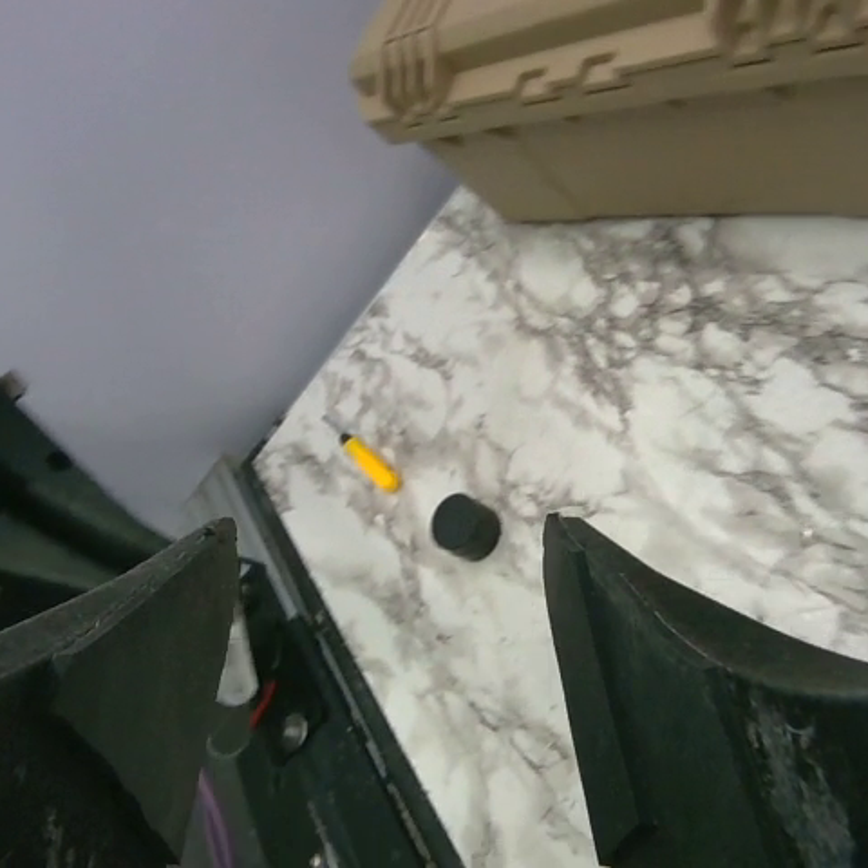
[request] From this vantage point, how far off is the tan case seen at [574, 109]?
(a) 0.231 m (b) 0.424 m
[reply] (b)
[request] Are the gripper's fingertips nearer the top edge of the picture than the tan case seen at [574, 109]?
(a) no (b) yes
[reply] (a)
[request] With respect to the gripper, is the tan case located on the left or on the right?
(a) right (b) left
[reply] (a)
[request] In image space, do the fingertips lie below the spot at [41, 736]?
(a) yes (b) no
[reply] (b)
